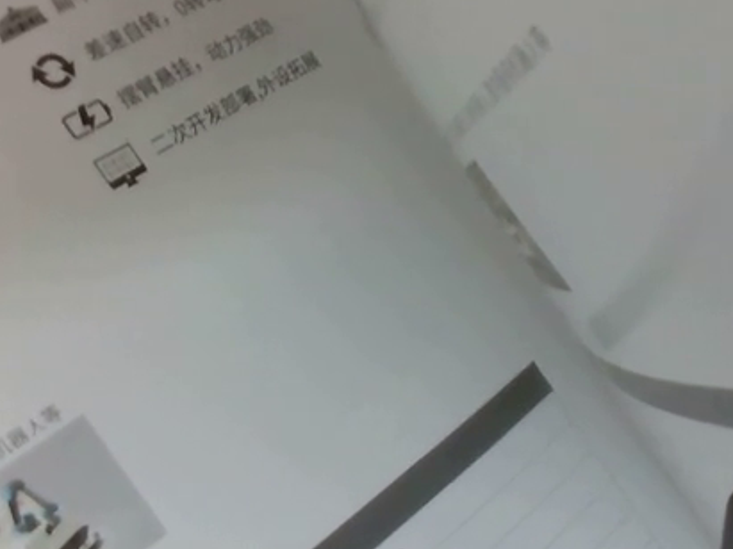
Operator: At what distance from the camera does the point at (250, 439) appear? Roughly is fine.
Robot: 20 cm
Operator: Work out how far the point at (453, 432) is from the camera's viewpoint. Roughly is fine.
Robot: 22 cm
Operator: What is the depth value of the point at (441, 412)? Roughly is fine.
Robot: 22 cm
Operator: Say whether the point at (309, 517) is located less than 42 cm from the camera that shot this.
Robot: Yes
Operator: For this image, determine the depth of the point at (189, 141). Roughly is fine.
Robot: 21 cm
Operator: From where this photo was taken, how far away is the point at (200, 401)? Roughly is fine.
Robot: 20 cm
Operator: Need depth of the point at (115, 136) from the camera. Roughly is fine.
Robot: 21 cm
